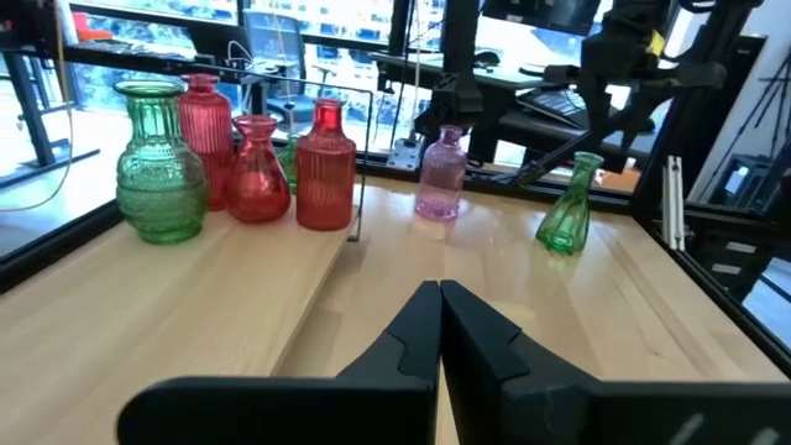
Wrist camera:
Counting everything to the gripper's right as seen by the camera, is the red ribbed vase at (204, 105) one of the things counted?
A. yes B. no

B.

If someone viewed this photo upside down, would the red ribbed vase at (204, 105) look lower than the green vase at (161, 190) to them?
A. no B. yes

B.

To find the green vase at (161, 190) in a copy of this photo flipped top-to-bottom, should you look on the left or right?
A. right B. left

B.

